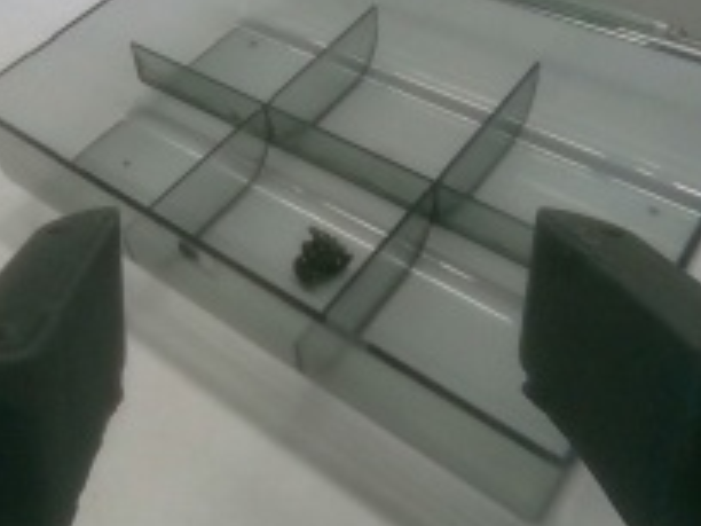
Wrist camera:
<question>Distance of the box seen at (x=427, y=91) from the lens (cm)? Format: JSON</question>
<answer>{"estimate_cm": 26.0}</answer>
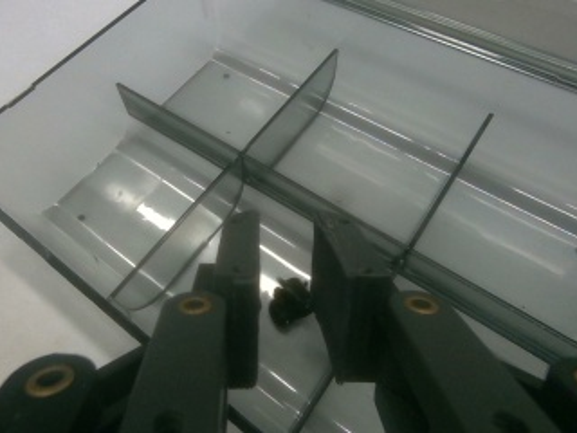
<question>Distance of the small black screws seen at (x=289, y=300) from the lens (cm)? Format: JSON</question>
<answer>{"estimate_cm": 12.5}</answer>
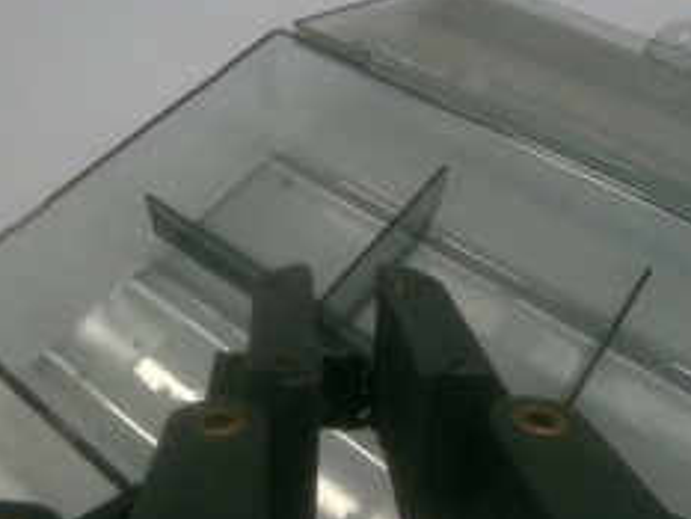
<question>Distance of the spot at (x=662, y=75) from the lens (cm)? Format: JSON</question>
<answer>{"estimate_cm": 25.8}</answer>
